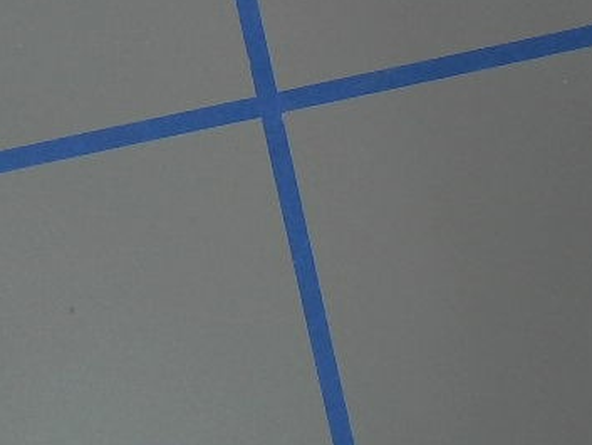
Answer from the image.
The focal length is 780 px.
the spot at x=314, y=237 observed depth ... 37.9 centimeters
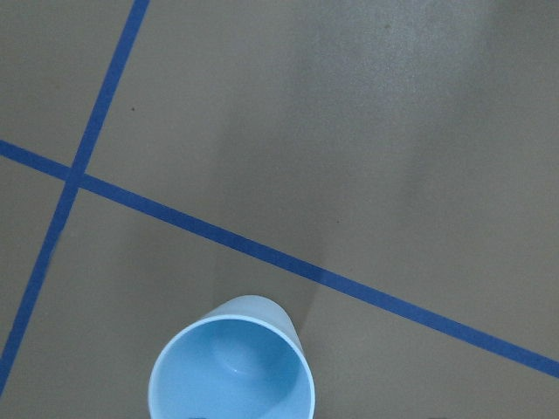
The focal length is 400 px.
the spot at x=258, y=402 observed depth ... 24.0 centimeters
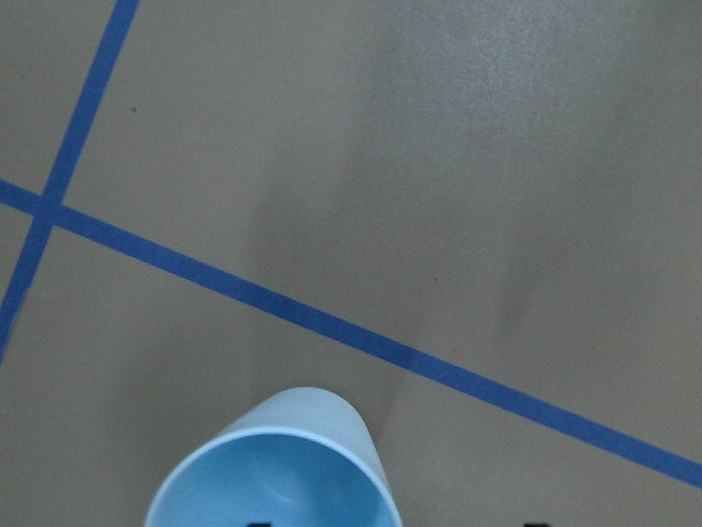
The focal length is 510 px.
the spot at x=669, y=269 observed depth ... 21.9 centimeters
